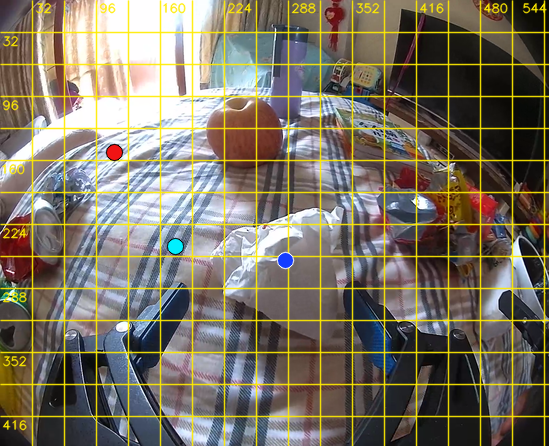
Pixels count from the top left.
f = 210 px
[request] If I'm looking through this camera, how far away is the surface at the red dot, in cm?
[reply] 25.8 centimeters, roughly.
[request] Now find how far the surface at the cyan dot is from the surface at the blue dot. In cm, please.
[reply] 10.0 centimeters or so.
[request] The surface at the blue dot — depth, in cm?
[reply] The camera is 9.2 centimeters from the surface at the blue dot.
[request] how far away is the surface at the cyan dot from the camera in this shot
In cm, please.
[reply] 15.5 centimeters, roughly.
